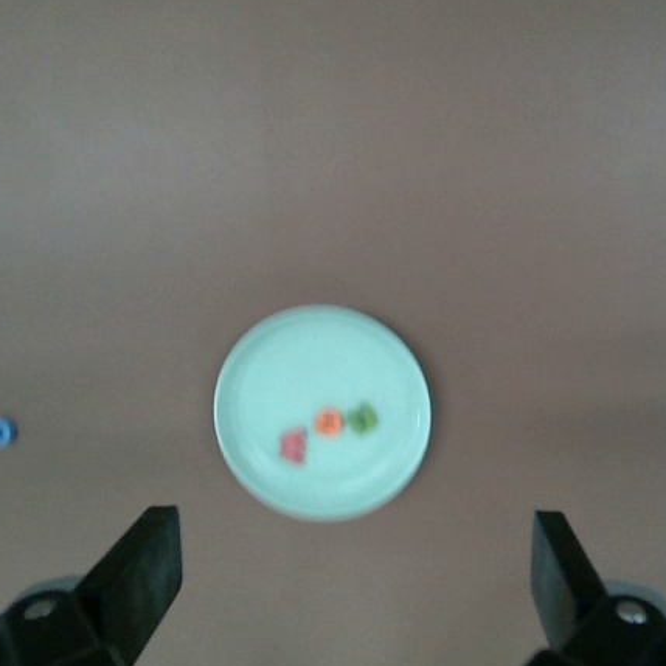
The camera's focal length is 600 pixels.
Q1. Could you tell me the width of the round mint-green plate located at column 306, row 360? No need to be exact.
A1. 20 cm

